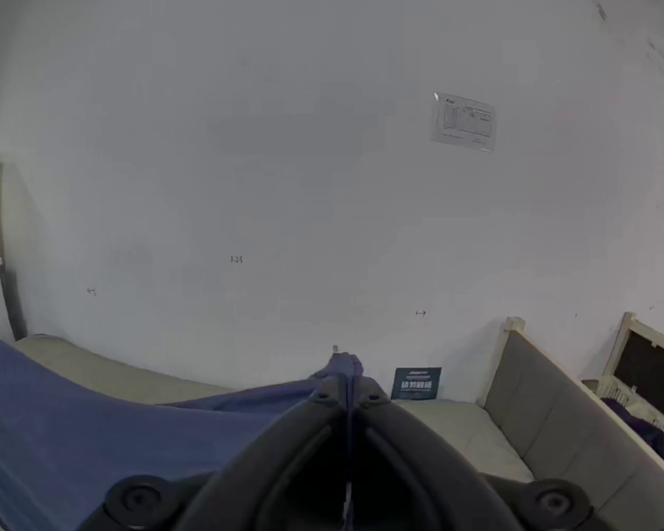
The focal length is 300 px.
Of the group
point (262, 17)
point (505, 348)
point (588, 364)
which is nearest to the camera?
point (262, 17)

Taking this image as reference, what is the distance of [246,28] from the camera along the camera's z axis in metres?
0.71

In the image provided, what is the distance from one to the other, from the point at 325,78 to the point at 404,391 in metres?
1.09

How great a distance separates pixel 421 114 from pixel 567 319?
1.02 meters

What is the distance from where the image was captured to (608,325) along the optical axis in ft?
3.29

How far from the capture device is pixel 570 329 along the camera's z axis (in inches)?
39.18

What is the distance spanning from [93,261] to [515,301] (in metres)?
1.58

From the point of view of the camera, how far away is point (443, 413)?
0.91 metres

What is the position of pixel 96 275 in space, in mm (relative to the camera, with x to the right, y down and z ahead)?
(-898, 52, 915)

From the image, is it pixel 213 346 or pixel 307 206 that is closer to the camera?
pixel 307 206

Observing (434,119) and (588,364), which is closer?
(434,119)

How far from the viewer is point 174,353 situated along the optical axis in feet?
3.22

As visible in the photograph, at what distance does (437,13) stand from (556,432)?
1.30 meters

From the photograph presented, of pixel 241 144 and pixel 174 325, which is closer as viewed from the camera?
pixel 241 144

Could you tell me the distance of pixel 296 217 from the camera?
87.4 cm

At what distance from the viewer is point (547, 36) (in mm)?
695

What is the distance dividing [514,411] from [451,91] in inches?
40.55

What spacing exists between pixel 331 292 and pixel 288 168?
0.40 meters

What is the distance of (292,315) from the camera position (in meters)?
0.95

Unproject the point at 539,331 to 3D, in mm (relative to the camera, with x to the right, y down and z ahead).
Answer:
(826, 278, 988)

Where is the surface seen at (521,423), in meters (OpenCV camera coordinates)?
(0.554, 0.484, 0.692)

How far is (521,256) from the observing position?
91.1cm

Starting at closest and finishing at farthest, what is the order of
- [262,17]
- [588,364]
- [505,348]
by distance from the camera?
[262,17] < [505,348] < [588,364]
